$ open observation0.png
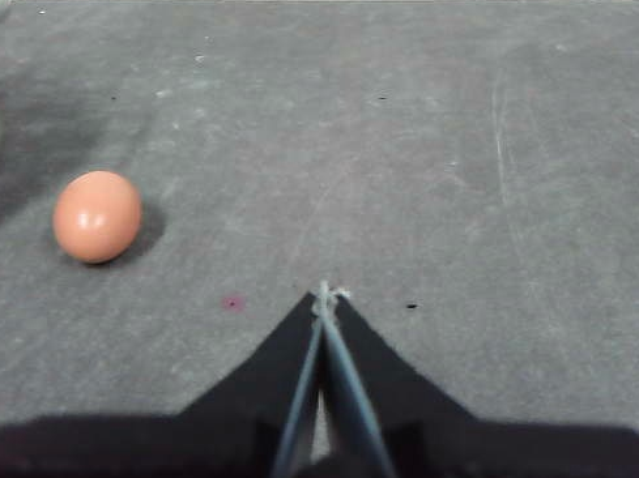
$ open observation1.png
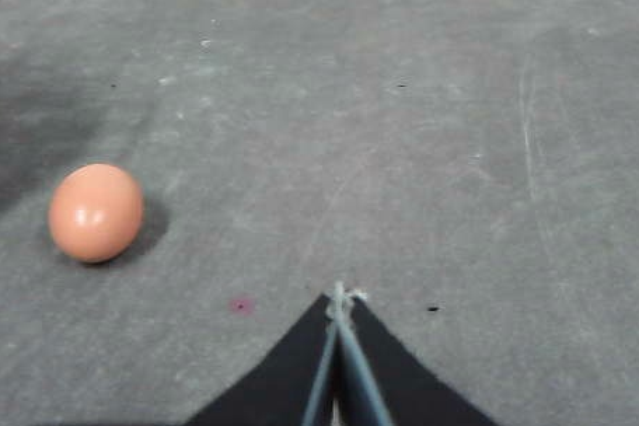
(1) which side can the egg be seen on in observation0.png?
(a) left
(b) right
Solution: a
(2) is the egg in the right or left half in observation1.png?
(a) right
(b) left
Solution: b
